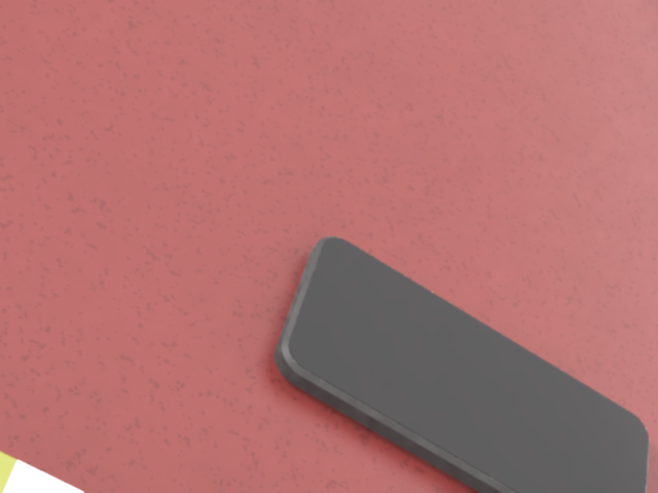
Operator: whats closer to the camera the surface at (635,204) or the surface at (442,384)
1. the surface at (635,204)
2. the surface at (442,384)
Robot: 2. the surface at (442,384)
Operator: Where along the depth axis is the phone at (450,384), counting from the camera?
1. 18.6 inches
2. 37.4 inches
Robot: 1. 18.6 inches
Operator: If you measured from the camera, how much farther would the surface at (558,149) be than the surface at (531,421)?
1. 5.2 inches
2. 3.7 inches
Robot: 1. 5.2 inches
Operator: How far from the camera would you say the surface at (10,461) is?
1. 11.3 inches
2. 18.1 inches
Robot: 1. 11.3 inches
Operator: Distance of the surface at (17,115) from the lens?
1. 18.1 inches
2. 25.9 inches
3. 37.0 inches
Robot: 1. 18.1 inches
Operator: The surface at (449,261) is how far from the camera?
1. 20.7 inches
2. 5.6 inches
3. 2.9 inches
4. 10.8 inches
Robot: 1. 20.7 inches
Operator: Between the surface at (449,261) and the phone at (450,384), what's the distance?
1. 0.8 inches
2. 1.4 inches
3. 2.7 inches
Robot: 3. 2.7 inches
Operator: how far is it the surface at (635,204) to the surface at (17,115)
1. 11.2 inches
2. 22.4 inches
Robot: 1. 11.2 inches
